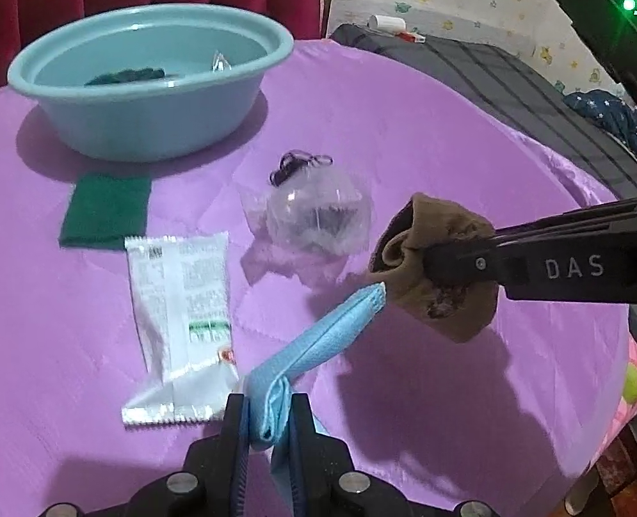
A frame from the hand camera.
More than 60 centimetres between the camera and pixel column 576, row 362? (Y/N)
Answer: N.
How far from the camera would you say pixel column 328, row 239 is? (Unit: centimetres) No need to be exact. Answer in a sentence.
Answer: Pixel column 328, row 239 lies at roughly 23 centimetres from the camera.
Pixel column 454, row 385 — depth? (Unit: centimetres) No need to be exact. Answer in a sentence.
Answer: The estimated depth of pixel column 454, row 385 from the camera is 23 centimetres.
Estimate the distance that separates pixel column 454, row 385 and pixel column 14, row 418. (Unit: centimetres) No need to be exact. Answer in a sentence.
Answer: The vector from pixel column 454, row 385 to pixel column 14, row 418 has a length of 27 centimetres.
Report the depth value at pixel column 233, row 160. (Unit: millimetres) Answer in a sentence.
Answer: Measured from the camera, pixel column 233, row 160 is 338 millimetres away.
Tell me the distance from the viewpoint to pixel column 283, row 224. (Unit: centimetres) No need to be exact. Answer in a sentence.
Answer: The distance from the camera to pixel column 283, row 224 is 23 centimetres.
